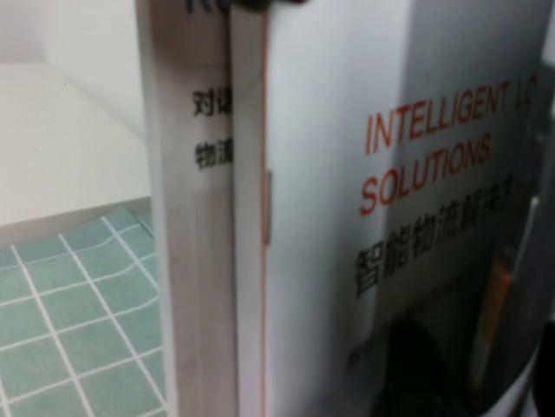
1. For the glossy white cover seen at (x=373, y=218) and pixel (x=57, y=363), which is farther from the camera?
pixel (x=57, y=363)
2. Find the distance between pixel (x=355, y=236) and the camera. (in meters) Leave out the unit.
0.096
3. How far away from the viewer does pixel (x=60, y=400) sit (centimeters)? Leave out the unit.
31.5
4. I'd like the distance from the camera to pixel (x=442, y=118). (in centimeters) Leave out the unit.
10.1
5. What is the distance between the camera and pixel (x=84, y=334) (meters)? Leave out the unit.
0.369
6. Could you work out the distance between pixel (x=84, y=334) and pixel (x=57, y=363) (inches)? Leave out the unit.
1.2
